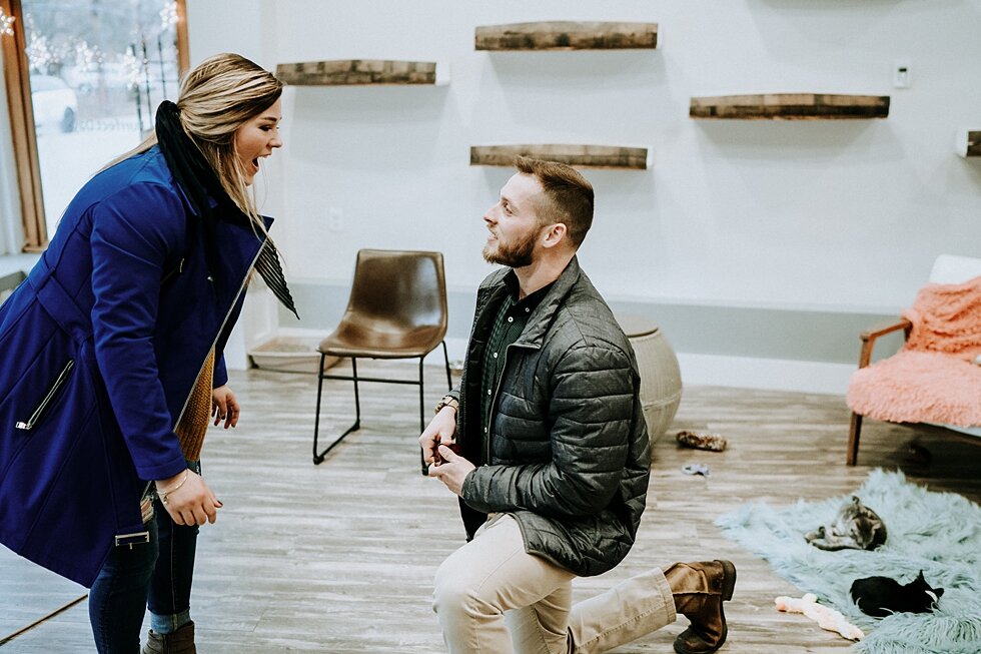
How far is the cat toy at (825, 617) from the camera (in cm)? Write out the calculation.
Endpoints: (775, 598), (864, 635)
Physical span ≈ 27.0 cm
Span in the image = sqrt((864 - 775)^2 + (635 - 598)^2) = 96 px
Focal length ≈ 890 px
Depth = focal length * physical span / span in the image = 890 * 27.0 / 96 = 250.3 cm
